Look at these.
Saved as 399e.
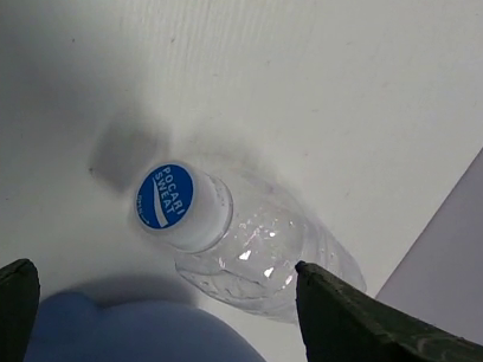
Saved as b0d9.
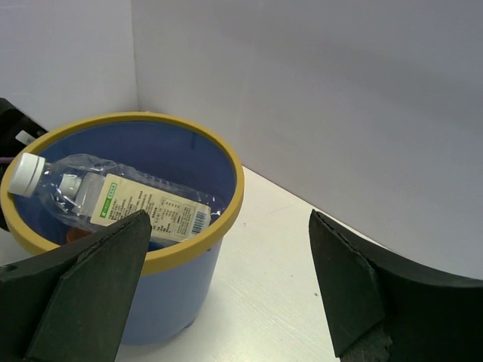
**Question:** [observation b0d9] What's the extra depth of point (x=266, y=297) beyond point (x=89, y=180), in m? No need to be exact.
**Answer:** 0.24 m

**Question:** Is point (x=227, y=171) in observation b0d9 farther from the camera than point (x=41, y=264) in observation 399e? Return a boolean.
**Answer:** true

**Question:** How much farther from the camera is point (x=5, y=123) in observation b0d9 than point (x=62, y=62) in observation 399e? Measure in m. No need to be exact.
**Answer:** 0.21 m

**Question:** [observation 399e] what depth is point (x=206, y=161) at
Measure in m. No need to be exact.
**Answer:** 0.22 m

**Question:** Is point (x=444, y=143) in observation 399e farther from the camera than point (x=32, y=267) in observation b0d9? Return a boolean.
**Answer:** true

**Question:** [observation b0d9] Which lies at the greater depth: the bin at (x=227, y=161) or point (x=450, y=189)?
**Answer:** point (x=450, y=189)

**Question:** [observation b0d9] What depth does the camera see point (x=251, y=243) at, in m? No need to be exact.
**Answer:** 0.62 m

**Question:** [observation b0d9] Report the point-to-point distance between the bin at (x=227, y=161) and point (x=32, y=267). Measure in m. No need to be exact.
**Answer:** 0.32 m

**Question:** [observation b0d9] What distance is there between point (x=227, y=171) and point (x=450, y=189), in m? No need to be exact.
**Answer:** 0.43 m

